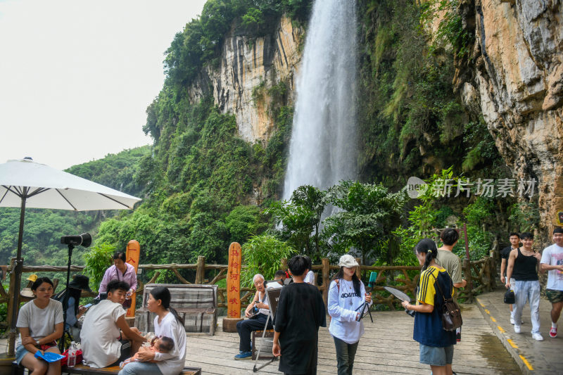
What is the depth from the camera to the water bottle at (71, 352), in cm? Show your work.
Opposite edges: (72, 341), (71, 367)
Physical size parallel to the image plane ~ 21.2 cm
Apparent size = sqrt((72 - 71)**2 + (367 - 341)**2) = 26 px
Focal length ~ 370 px
Depth = focal length * physical size / apparent size = 370 * 21.2 / 26 = 301.7 cm
